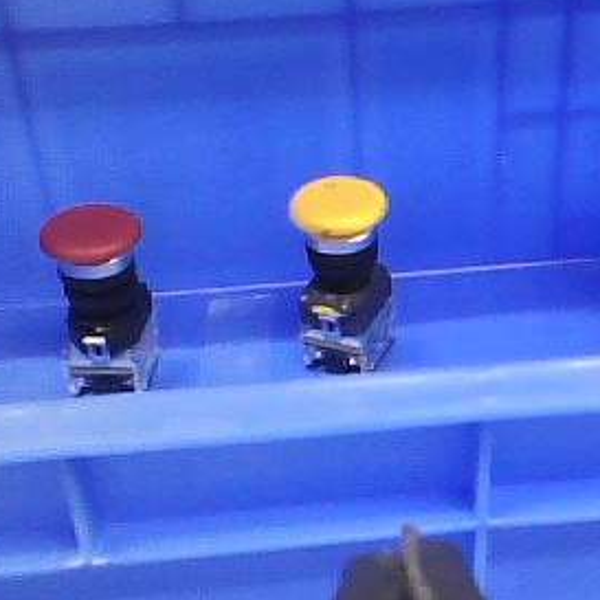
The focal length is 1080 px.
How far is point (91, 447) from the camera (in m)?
0.169
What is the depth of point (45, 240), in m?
0.413
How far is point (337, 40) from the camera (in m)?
0.455
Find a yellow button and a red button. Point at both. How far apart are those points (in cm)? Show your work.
Yellow button: at (335, 205), depth ≈ 42.1 cm
Red button: at (86, 236), depth ≈ 41.5 cm
Difference in the image plane ≈ 9.6 cm
Depth difference = 42.1 − 41.5 = 0.6 cm
Straight-line distance = √(difference in the image plane² + depth difference²) = √(9.6² + 0.6²) = 9.6 cm
